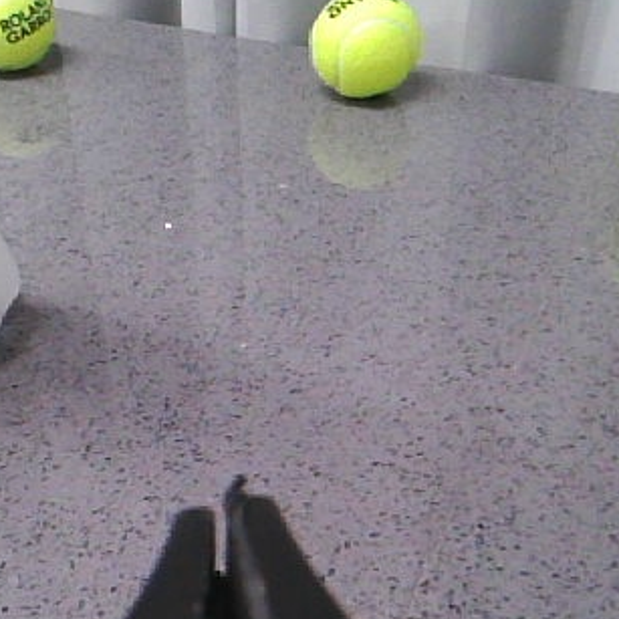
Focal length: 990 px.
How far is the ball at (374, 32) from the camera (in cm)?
59.2
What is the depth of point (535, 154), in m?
0.57
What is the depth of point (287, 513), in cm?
35.0
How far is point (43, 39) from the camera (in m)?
0.68
